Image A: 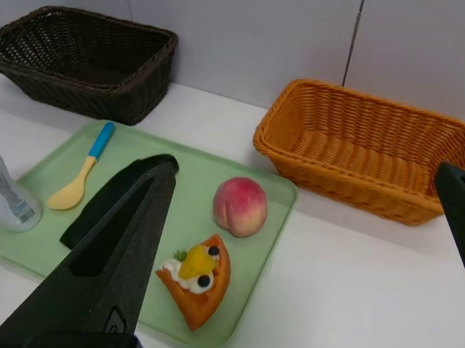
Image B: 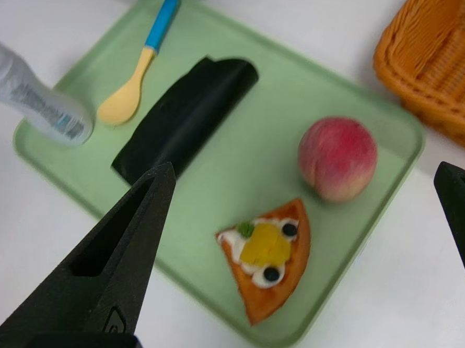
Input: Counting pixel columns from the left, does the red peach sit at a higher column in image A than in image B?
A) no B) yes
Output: A) no
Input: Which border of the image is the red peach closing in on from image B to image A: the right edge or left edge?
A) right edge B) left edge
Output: B) left edge
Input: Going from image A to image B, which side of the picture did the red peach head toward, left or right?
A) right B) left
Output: A) right
